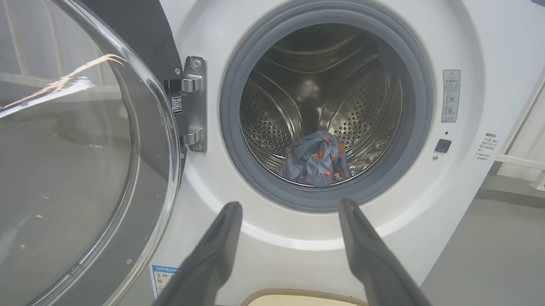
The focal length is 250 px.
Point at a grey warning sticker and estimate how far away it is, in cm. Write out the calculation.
Position in the image: (450, 74)
Edge pixels: (450, 121), (452, 69)
Size in the image = sqrt((452 - 450)^2 + (121 - 69)^2) = 52 px
Physical size ≈ 7.7 cm
Depth = focal length * physical size / size in the image = 250 * 7.7 / 52 = 37.0 cm
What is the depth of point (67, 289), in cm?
22.0
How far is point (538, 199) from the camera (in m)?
1.228
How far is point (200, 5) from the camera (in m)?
0.286
